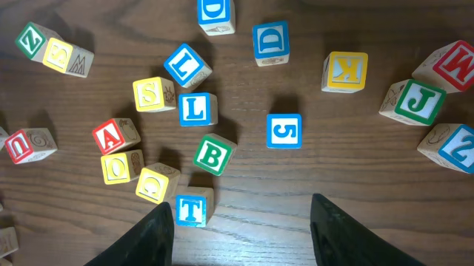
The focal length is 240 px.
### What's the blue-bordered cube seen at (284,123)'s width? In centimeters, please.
3.0 centimeters

